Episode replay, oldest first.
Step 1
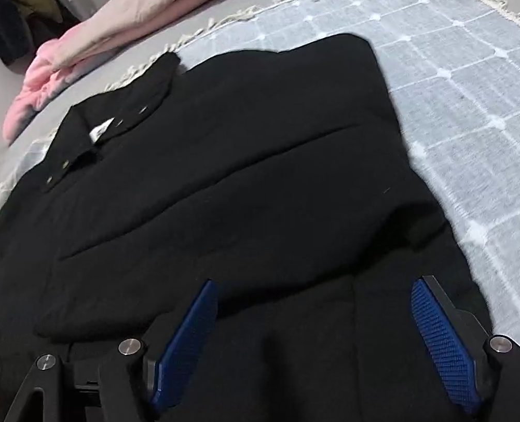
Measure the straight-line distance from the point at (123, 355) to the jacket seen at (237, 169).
Somewhere around 13.9 centimetres.
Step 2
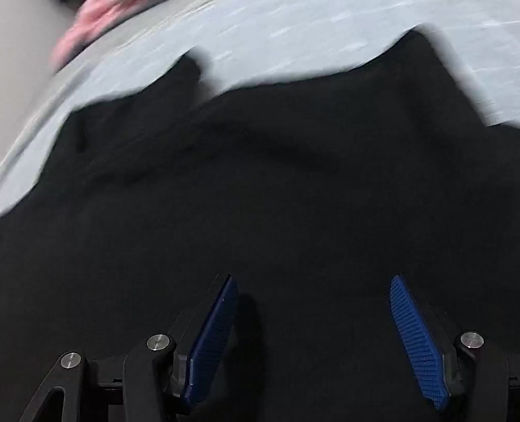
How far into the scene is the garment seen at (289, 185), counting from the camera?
It's 17.3 centimetres away.
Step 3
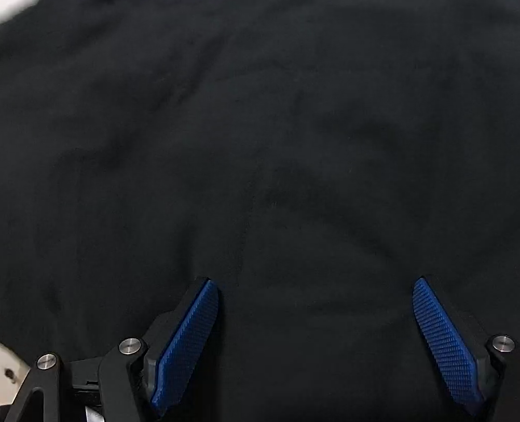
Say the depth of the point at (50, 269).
Close to 15.5 centimetres.
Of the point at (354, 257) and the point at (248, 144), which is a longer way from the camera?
The point at (248, 144) is further away.
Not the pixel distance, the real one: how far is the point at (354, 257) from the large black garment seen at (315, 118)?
6.5 centimetres or so.
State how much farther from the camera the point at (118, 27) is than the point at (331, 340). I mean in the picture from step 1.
Close to 47.8 centimetres.
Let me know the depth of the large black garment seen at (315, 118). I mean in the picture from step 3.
Depth: 13.7 centimetres.
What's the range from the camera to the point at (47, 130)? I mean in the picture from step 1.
Somewhere near 59.6 centimetres.
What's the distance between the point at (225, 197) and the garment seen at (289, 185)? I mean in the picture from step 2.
Roughly 3.8 centimetres in a straight line.
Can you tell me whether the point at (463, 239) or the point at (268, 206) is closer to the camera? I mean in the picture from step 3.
The point at (463, 239), by the look of it.
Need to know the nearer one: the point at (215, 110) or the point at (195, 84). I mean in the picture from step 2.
Going with the point at (215, 110).
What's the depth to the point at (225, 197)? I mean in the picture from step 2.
About 18.4 centimetres.
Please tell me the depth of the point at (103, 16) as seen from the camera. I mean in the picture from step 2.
Estimated at 80.0 centimetres.
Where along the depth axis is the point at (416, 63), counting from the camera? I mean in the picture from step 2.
Estimated at 18.2 centimetres.
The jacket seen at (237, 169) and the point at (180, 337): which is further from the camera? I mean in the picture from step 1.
The jacket seen at (237, 169) is further.
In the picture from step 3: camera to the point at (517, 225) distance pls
Close to 8.9 centimetres.
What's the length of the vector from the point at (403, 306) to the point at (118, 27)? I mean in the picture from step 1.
Roughly 79.4 centimetres in a straight line.
